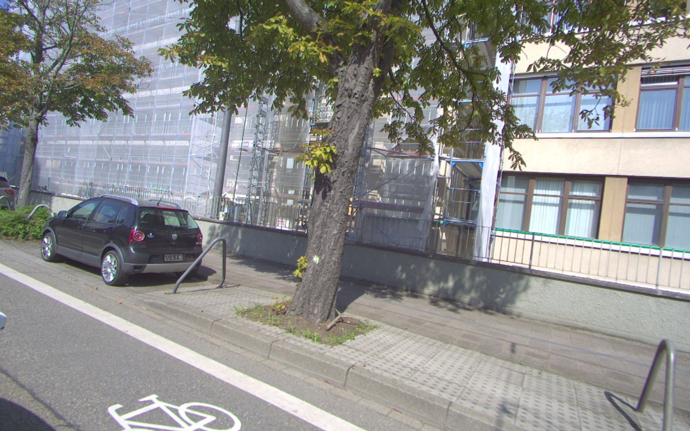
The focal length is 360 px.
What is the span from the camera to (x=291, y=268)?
10003 millimetres

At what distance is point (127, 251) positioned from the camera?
611 centimetres

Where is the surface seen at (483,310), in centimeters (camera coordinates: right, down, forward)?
(288, 191, 747)

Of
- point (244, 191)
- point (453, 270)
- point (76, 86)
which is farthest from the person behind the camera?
point (244, 191)

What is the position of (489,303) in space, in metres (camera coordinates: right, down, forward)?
(3.03, 1.77, 7.54)

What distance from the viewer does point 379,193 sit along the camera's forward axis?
14960 mm

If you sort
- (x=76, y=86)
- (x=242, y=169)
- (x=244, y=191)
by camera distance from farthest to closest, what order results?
(x=242, y=169) > (x=244, y=191) > (x=76, y=86)

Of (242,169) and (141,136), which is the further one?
(141,136)

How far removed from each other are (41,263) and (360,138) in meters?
7.04

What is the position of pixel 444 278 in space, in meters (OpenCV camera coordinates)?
(2.23, 1.37, 8.04)

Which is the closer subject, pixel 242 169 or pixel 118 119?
pixel 242 169

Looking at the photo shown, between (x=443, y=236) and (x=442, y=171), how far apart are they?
2831mm

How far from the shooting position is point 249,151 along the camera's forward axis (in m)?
17.7

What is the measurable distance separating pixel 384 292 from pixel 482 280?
2094mm

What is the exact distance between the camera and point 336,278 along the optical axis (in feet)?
15.8

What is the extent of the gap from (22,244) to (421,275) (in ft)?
31.6

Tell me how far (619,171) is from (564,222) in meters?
2.62

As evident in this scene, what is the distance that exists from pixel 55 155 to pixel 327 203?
134 feet

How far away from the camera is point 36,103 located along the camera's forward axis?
10.5m

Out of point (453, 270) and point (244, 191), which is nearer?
point (453, 270)

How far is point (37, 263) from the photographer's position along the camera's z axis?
23.8ft

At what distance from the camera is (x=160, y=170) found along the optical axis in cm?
2612

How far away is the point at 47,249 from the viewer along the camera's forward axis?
7.54 meters
